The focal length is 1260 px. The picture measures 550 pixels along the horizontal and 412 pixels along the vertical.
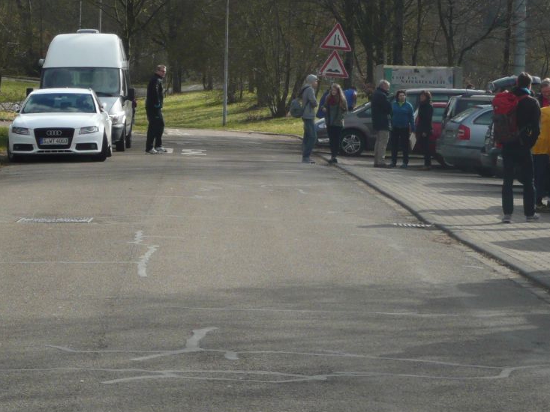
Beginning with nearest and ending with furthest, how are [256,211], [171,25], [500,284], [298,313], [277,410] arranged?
[277,410] → [298,313] → [500,284] → [256,211] → [171,25]

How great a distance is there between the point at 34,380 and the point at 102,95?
2519cm

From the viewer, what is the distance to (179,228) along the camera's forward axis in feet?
49.8

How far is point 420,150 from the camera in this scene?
31.5 meters

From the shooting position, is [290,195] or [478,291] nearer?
[478,291]

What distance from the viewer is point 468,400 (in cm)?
692

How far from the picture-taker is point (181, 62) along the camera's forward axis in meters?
72.6

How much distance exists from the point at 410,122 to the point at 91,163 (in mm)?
7573

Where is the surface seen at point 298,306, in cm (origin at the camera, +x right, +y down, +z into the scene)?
(18, 79, 993)

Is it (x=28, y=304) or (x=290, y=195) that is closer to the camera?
(x=28, y=304)

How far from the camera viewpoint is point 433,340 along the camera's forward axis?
8732 millimetres

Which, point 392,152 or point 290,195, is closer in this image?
point 290,195

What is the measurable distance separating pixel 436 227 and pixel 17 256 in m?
6.49

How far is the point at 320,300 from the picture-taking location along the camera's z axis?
1026 cm

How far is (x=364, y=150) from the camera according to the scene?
34112mm

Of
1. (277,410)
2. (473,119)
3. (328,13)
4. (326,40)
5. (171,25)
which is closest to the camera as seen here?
(277,410)

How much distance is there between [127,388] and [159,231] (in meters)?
7.83

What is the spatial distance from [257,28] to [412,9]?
47.4 feet

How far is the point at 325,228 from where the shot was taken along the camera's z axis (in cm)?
1582

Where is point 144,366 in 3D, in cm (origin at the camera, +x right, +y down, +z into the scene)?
(-77, 95, 753)

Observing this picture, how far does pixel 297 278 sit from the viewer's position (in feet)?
37.5

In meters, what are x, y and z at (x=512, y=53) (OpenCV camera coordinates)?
(9.63, -6.19, 50.36)

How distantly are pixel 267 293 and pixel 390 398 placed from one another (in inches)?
146
